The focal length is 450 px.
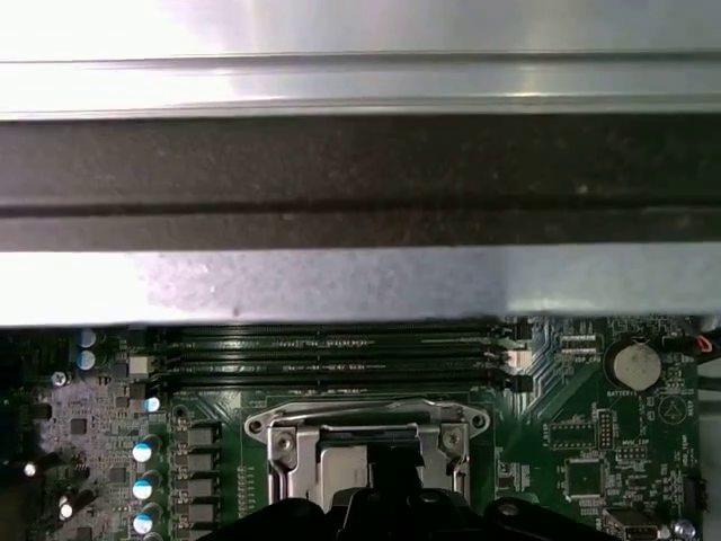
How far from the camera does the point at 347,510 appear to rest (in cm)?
10.1

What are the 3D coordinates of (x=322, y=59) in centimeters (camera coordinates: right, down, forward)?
(-1.9, -10.6, 21.7)

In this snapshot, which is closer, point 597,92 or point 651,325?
point 651,325

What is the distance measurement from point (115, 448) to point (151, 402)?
0.097ft

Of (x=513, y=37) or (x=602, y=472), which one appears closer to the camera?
(x=602, y=472)

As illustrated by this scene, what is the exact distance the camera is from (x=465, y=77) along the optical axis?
0.717 ft

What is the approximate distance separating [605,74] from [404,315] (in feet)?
0.781

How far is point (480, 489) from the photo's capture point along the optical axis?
0.617ft

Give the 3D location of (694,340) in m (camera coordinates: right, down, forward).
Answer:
(0.132, 0.025, 0.174)

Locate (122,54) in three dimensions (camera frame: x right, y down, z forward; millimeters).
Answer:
(-115, -107, 212)

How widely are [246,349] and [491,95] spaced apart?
16.8cm

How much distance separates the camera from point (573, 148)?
0.039 m

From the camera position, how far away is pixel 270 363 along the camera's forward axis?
187mm

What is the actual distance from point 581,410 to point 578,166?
0.181 m

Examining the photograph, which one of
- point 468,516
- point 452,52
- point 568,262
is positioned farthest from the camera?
point 452,52

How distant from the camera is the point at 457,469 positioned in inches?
7.17

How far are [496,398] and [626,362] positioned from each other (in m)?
0.056

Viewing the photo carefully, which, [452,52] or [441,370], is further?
[452,52]

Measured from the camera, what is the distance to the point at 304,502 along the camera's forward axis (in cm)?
10.2

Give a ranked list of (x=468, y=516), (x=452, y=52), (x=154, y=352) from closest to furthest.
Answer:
(x=468, y=516), (x=154, y=352), (x=452, y=52)

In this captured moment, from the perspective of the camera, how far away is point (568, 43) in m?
0.216

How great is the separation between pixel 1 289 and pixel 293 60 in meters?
0.206

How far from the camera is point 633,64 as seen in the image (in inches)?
8.64
